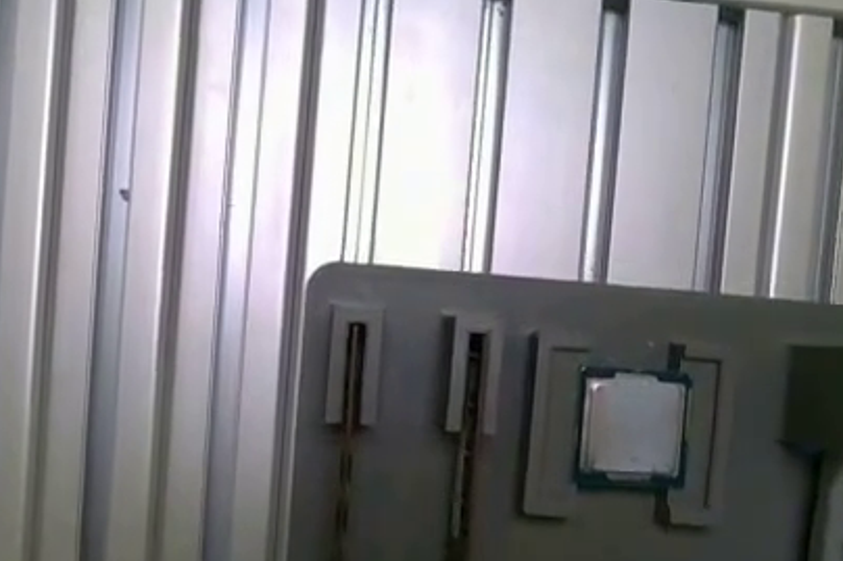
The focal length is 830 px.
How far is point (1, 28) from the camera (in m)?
0.262
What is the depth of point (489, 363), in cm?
24.3
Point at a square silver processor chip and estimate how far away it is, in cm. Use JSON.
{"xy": [631, 411], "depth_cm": 25.7}
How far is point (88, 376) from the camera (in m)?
0.267
